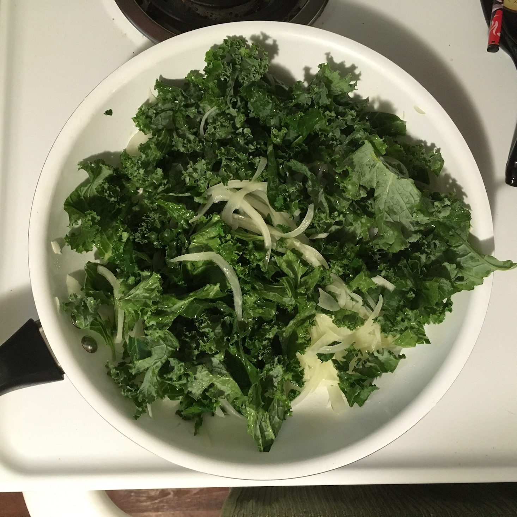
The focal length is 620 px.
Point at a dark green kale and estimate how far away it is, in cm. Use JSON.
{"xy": [287, 286], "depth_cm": 38.5}
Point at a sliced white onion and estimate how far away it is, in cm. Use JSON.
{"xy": [224, 269], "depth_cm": 38.8}
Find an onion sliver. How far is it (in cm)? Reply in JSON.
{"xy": [116, 299], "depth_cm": 39.4}
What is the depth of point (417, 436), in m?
0.428
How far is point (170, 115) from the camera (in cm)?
40.1
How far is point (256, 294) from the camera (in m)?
0.384
